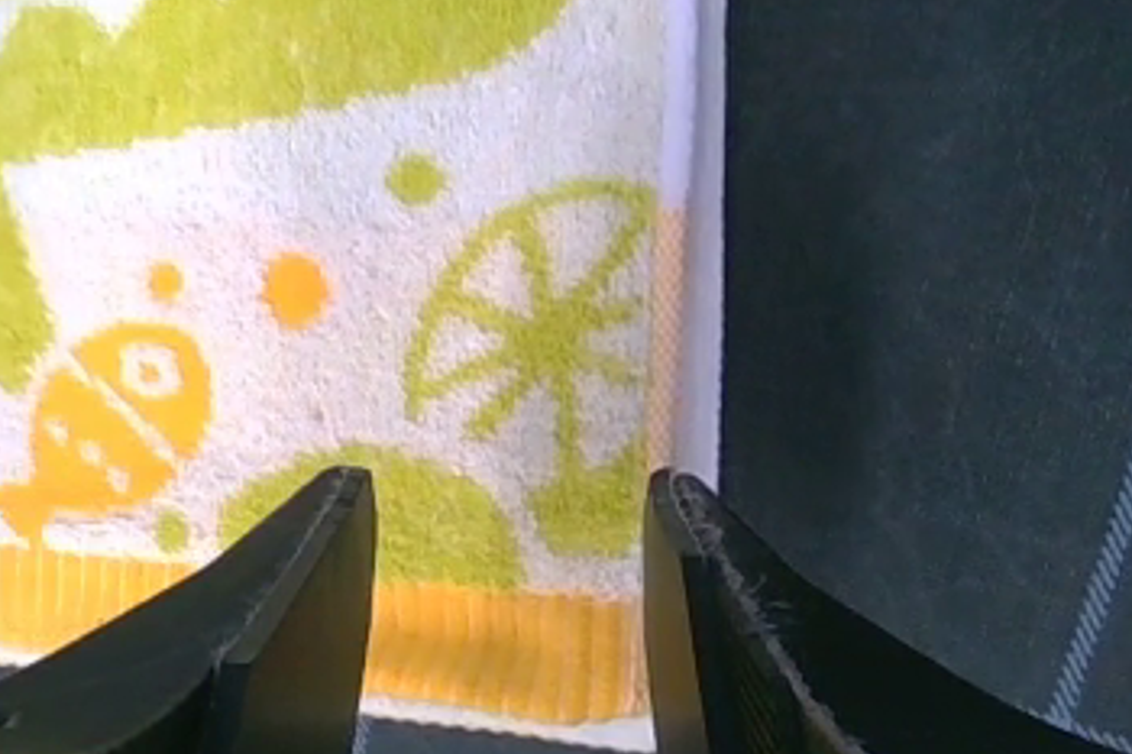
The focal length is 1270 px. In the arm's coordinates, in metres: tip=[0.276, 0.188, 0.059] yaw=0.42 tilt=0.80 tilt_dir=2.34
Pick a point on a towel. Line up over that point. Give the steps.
Towel: at (92, 30)
Going straight down, the gripper lands at: (596, 443)
Gap right in the picture ≈ -0.084 m
Gap up in the picture ≈ 0.062 m
Picture right, in the arm's axes = (cos(yaw), sin(yaw)) = (cos(0.42), sin(0.42)) = (0.913, 0.408)
Picture up, in the arm's axes = (-sin(yaw), cos(yaw)) = (-0.408, 0.913)
Move = gap right * picture right + gap up * picture up = -0.084 * (0.913, 0.408) + 0.062 * (-0.408, 0.913) = (-0.102, 0.022) m
New position = tip + move = (0.276, 0.188) + (-0.102, 0.022) = (0.174, 0.210) m
Length of the move = sqrt((-0.102)^2 + 0.022^2) = 0.104 m
Lined up before moving (within 0.02 m)? 0.104 >= 0.02, so no
